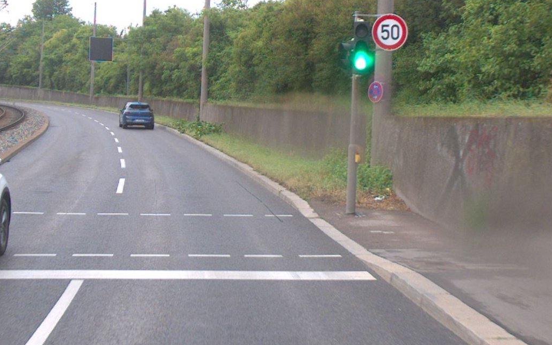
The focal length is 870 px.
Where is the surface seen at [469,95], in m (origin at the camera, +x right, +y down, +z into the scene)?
(3.53, -1.35, 15.92)

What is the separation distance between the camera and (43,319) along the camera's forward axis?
6956 mm

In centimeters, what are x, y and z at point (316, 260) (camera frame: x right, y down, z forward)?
(48, 99, 1025)

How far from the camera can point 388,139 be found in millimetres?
17643

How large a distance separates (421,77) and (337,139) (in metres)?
2.72

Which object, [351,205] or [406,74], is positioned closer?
[351,205]

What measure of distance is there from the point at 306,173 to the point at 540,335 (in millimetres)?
13120

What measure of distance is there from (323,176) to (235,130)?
1725 centimetres

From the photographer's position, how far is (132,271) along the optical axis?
9.21 meters

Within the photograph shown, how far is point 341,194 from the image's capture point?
16521 mm

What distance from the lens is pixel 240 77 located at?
41.1 metres

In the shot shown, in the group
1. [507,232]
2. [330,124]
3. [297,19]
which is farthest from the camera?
[297,19]

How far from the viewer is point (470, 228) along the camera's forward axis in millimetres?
12688

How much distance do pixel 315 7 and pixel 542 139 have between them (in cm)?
1628

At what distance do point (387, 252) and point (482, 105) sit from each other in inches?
160

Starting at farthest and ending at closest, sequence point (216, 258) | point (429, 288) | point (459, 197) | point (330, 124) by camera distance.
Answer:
point (330, 124)
point (459, 197)
point (216, 258)
point (429, 288)

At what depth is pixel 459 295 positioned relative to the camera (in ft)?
25.4

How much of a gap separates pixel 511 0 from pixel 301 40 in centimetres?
1126

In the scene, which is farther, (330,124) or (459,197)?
(330,124)

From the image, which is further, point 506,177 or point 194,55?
point 194,55

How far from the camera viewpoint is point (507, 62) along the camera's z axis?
15.1m

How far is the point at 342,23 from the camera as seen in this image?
23.1 m

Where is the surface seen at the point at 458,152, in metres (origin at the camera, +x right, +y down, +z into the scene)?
(2.83, -0.29, 13.53)
